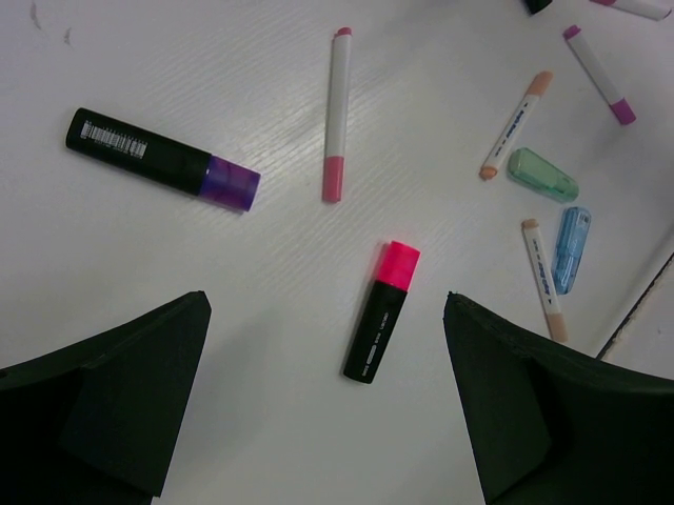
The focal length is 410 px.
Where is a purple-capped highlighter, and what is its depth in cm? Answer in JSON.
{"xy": [183, 167], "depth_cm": 23.8}
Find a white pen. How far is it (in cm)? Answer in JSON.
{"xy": [501, 149], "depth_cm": 35.3}
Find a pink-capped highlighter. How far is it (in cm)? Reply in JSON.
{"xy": [574, 37], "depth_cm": 39.2}
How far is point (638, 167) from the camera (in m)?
0.444
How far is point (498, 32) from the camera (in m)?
0.358
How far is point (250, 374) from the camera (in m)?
0.271
